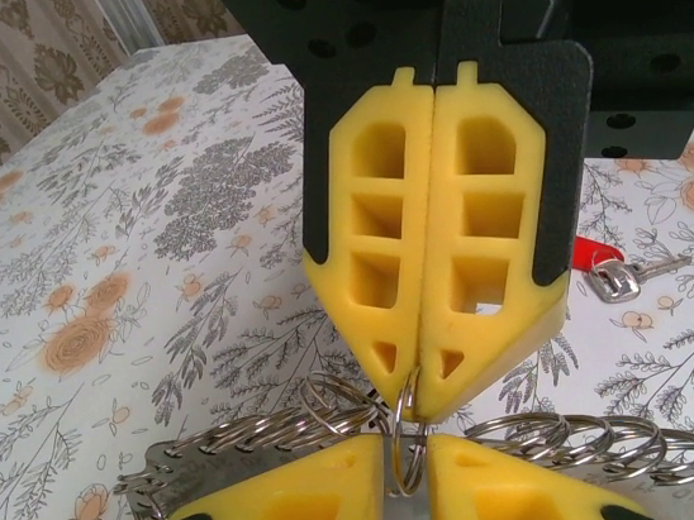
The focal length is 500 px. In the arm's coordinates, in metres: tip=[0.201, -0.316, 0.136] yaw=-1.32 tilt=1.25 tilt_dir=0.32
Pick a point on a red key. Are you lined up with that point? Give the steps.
Red key: pixel (598, 253)
Spot straight below the gripper: below the picture
Gap right in the picture ≈ 0.085 m
Gap up in the picture ≈ 0.156 m
Picture right, in the arm's axes = (cos(yaw), sin(yaw)) = (cos(-1.32), sin(-1.32)) = (0.248, -0.969)
Picture up, in the arm's axes = (-sin(yaw), cos(yaw)) = (0.969, 0.248)
Move = gap right × picture right + gap up × picture up = 0.085 × (0.248, -0.969) + 0.156 × (0.969, 0.248) = (0.172, -0.044) m
Target = tip + move = (0.201, -0.316) + (0.172, -0.044) = (0.373, -0.360) m
Distance to move = √(0.172² + (-0.044)²) = 0.178 m
Lined up (within 0.02 m)? 0.178 ≥ 0.02, so no
